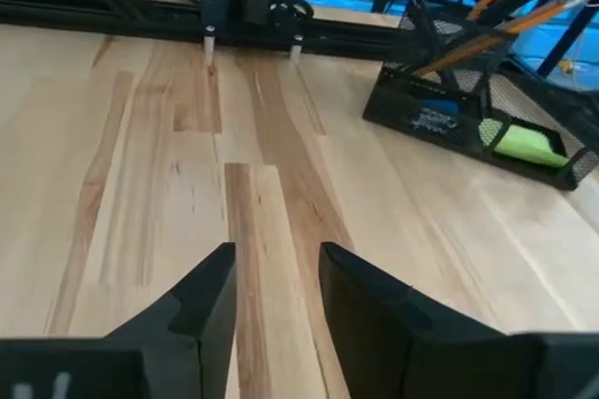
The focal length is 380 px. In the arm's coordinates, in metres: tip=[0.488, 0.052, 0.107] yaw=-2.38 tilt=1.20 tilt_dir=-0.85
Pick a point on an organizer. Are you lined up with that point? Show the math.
Organizer: pixel (477, 115)
Going straight down, the gripper lands at: (248, 396)
Error right in the image ≈ 0.220 m
Error up in the image ≈ 0.254 m
Image right, in the arm's axes = (cos(yaw), sin(yaw)) = (cos(-2.38), sin(-2.38)) = (-0.724, -0.690)
Image up, in the arm's axes = (-sin(yaw), cos(yaw)) = (0.690, -0.724)
Move = error right × image right + error up × image up = 0.220 × (-0.724, -0.690) + 0.254 × (0.690, -0.724) = (0.016, -0.336) m
Target = tip + move = (0.488, 0.052) + (0.016, -0.336) = (0.504, -0.284) m
Length of the move = √(0.016² + (-0.336)²) = 0.336 m
Lined up (within 0.02 m)? 0.336 ≥ 0.02, so no
